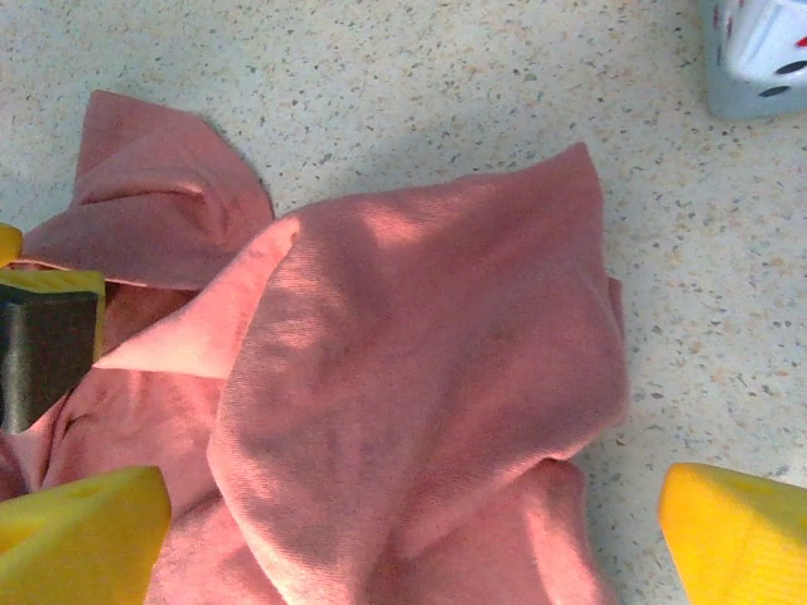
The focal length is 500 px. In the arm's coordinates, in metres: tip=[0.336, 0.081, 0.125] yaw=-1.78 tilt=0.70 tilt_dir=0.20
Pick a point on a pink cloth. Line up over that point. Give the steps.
Pink cloth: pixel (362, 383)
Where the gripper would land: (475, 455)
Offset right in the picture ~ -0.034 m
Offset up in the picture ~ 0.021 m
Picture right, in the arm's axes = (cos(yaw), sin(yaw)) = (cos(-1.78), sin(-1.78)) = (-0.208, -0.978)
Picture up, in the arm's axes = (-sin(yaw), cos(yaw)) = (0.978, -0.208)
Move = offset right * picture right + offset up * picture up = -0.034 * (-0.208, -0.978) + 0.021 * (0.978, -0.208) = (0.028, 0.029) m
New position = tip + move = (0.336, 0.081) + (0.028, 0.029) = (0.364, 0.110) m
Length of the move = sqrt(0.028**2 + 0.029**2) = 0.040 m
Lined up before moving (within 0.02 m)? 0.040 >= 0.02, so no
